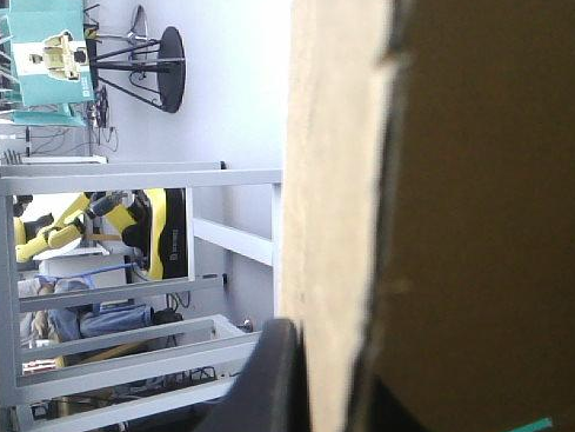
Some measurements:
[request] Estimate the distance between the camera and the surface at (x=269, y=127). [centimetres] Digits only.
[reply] 229
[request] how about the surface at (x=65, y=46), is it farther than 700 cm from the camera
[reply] No.
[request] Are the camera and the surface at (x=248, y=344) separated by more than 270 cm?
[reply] No.
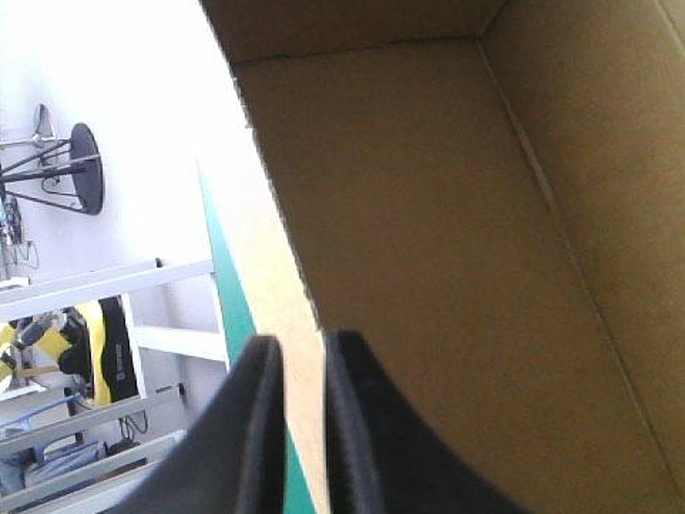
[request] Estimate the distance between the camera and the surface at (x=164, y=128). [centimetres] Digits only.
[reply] 273
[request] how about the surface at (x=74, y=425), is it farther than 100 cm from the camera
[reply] Yes.
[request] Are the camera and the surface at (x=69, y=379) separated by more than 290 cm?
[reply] Yes.
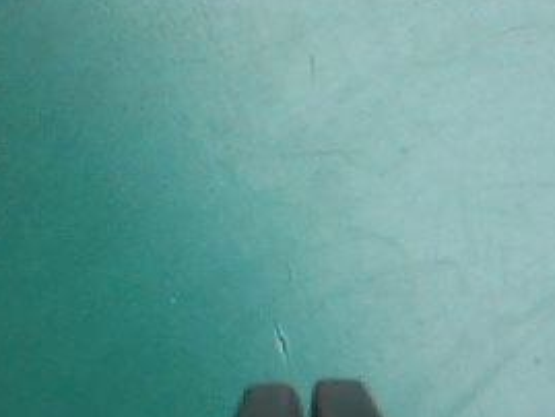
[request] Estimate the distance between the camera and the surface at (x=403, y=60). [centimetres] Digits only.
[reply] 25
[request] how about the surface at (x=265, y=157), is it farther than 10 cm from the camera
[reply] Yes.
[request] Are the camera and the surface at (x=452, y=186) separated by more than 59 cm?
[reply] No.
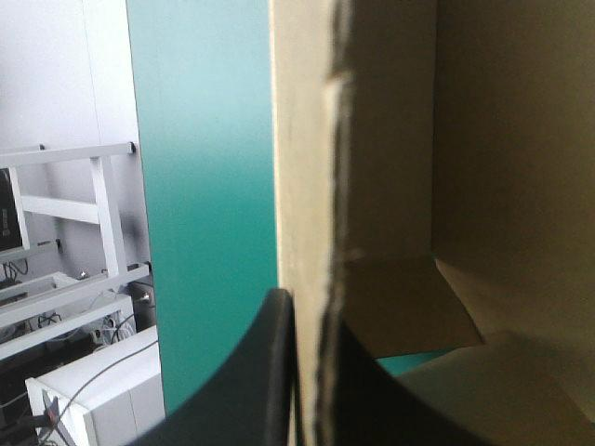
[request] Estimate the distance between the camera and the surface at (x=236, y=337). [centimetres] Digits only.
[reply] 51
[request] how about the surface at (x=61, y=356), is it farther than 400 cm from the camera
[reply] No.
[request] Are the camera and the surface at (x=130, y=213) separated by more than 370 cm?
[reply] No.
